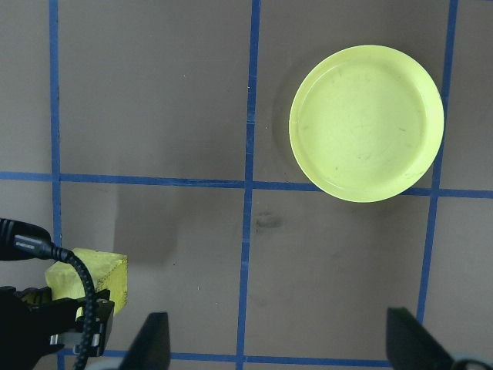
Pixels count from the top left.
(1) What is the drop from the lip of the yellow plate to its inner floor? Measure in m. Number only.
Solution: 0.013
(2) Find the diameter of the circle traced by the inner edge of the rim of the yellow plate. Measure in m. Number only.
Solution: 0.174
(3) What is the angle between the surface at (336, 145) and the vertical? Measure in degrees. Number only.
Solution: 89
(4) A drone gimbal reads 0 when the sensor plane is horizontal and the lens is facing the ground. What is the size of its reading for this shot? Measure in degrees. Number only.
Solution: 8
